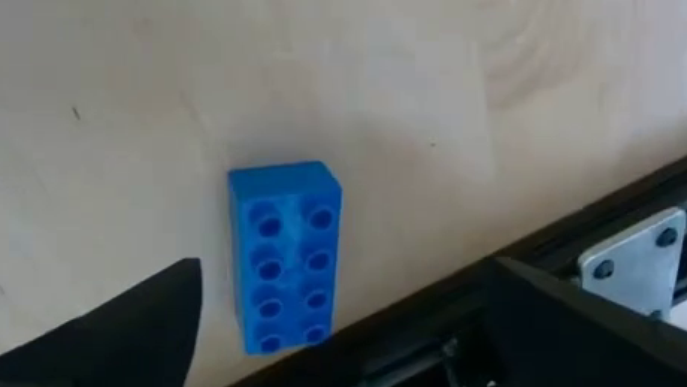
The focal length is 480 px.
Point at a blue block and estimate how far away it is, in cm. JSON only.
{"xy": [284, 196], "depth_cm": 13.2}
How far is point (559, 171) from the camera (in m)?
0.188
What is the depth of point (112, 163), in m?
0.134
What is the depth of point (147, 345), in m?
0.076
